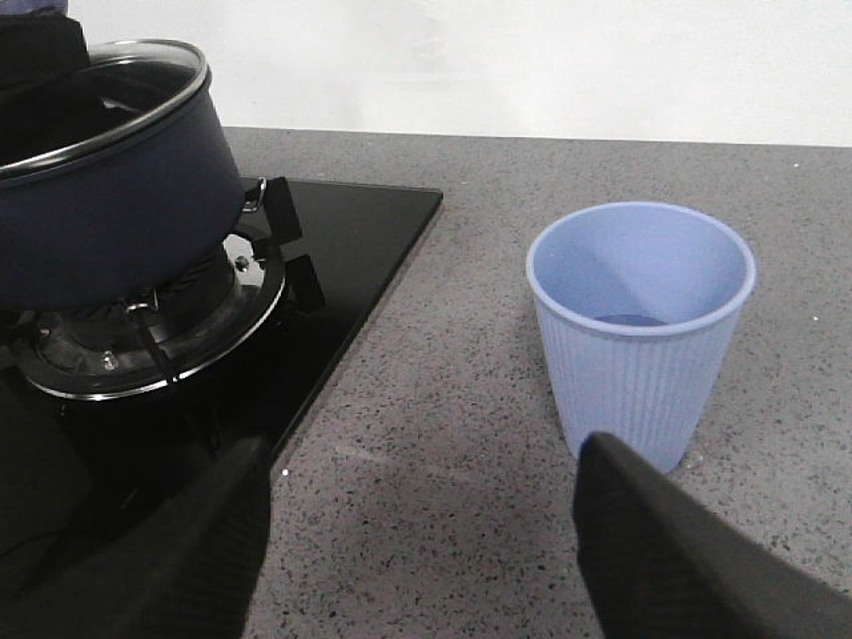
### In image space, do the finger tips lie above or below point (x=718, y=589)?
The finger tips appear above point (x=718, y=589) in the 2D image.

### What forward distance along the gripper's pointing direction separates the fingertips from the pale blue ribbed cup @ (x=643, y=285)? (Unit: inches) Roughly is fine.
Close to 7 inches.

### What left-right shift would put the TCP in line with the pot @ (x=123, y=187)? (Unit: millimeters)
About 146 millimeters left.

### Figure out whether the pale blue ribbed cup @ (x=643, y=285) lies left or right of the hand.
For the pale blue ribbed cup @ (x=643, y=285), it's right.

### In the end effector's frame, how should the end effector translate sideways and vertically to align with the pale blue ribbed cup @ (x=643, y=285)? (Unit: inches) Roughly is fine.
To center the pale blue ribbed cup @ (x=643, y=285) on the tool axis, the gripper moves 4 inches right and 1 inch down.

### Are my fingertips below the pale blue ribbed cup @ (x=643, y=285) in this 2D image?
Yes.

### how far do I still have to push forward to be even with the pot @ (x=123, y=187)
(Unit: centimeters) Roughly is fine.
22 centimeters in the pointing direction.

